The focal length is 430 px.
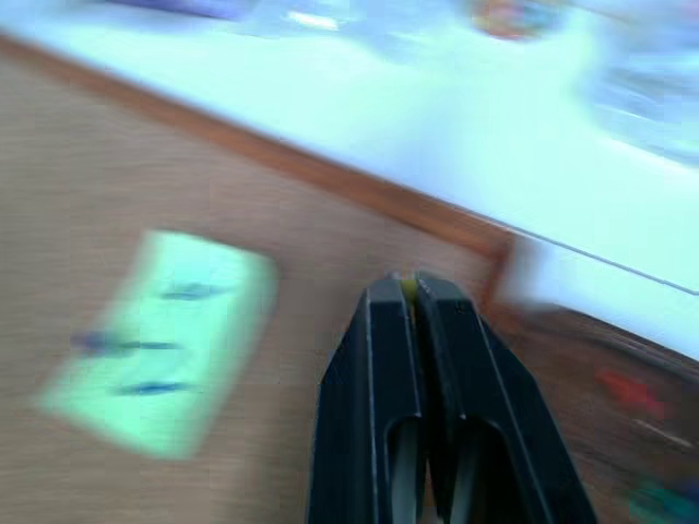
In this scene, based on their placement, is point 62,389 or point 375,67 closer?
point 62,389

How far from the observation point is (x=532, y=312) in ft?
0.57

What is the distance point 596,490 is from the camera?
142 millimetres

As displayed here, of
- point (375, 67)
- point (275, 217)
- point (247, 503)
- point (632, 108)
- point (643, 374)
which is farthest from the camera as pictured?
point (375, 67)

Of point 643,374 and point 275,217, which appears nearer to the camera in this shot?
point 643,374

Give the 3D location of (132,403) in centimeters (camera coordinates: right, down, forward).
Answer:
(-7.5, 5.0, 15.1)

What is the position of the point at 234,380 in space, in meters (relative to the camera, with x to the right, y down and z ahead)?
(-0.040, 0.043, 0.157)

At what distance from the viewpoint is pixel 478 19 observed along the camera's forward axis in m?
0.31

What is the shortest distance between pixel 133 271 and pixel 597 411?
19.0cm

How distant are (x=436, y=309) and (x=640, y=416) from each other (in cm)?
13.0

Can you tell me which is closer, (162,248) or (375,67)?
(162,248)

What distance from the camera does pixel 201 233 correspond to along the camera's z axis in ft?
0.64

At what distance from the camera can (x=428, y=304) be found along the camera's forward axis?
77mm

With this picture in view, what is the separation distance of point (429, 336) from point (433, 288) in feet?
0.05

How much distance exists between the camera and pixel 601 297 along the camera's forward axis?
190 millimetres

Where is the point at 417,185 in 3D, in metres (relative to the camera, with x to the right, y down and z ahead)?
(0.038, -0.040, 0.223)

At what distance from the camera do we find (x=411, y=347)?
69 millimetres

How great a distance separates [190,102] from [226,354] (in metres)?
0.17

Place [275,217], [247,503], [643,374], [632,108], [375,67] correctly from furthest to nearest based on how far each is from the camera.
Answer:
[375,67] > [632,108] > [275,217] > [643,374] > [247,503]

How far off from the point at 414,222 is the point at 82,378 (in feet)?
0.49

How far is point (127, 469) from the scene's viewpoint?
140 mm

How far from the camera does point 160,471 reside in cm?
14.0

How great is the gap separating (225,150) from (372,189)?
0.08m
